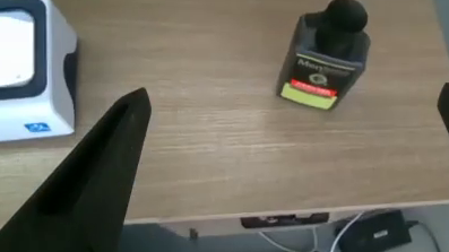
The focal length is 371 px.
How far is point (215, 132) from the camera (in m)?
0.37
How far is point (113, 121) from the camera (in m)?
0.10
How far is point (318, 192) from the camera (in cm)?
36.8
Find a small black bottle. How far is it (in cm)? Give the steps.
Pixel: (325, 62)
Endpoints: (292, 40), (365, 64)
Size in pixels = √((365 − 292)² + (64 − 40)²) = 77 px
Physical size ≈ 6.4 cm
Depth = focal length × physical size ÷ size in pixels = 371 × 6.4 ÷ 77 = 30.8 cm
